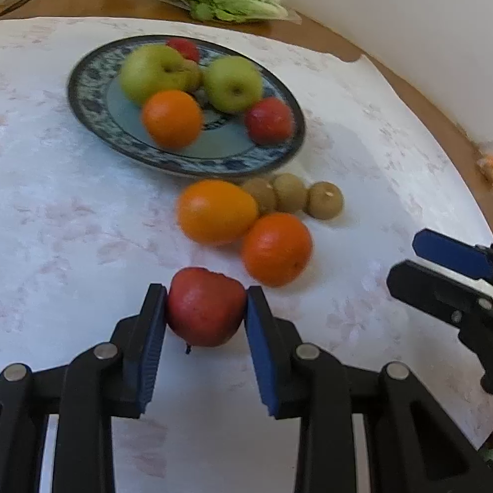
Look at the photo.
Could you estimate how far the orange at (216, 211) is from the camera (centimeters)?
13.7 cm.
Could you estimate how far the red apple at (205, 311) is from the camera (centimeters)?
10.3 cm.
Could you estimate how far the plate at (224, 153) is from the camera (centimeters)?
19.2 cm.
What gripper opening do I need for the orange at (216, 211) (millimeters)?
39 mm.
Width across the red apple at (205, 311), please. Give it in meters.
0.028 m.
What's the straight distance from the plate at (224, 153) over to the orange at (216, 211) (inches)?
2.6 in.
